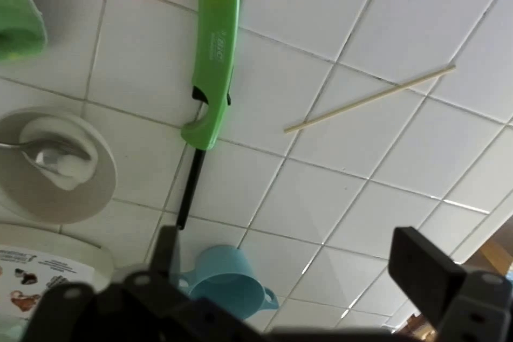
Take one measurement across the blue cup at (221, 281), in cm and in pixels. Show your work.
Physical size ≈ 10.1 cm
Opposite edges: (198, 258), (254, 313)
Size in pixels = sqrt((254 - 198)^2 + (313 - 258)^2) = 78 px
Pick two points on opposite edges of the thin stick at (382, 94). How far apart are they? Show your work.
Physical size ≈ 18.2 cm
Opposite edges: (284, 132), (455, 66)
Size in pixels = sqrt((455 - 284)^2 + (132 - 66)^2) = 183 px
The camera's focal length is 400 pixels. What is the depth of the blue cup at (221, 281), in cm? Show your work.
Distance = focal length * physical size / size in pixels = 400 * 10.1 / 78 = 51.8 cm
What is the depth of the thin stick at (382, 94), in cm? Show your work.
Distance = focal length * physical size / size in pixels = 400 * 18.2 / 183 = 39.8 cm
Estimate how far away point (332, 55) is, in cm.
38.6
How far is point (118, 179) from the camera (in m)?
0.448
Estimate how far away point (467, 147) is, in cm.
46.2
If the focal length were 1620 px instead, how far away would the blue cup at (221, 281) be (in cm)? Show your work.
Distance = focal length * physical size / size in pixels = 1620 * 10.1 / 78 = 209.8 cm
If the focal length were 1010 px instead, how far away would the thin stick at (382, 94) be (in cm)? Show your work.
Distance = focal length * physical size / size in pixels = 1010 * 18.2 / 183 = 100.4 cm
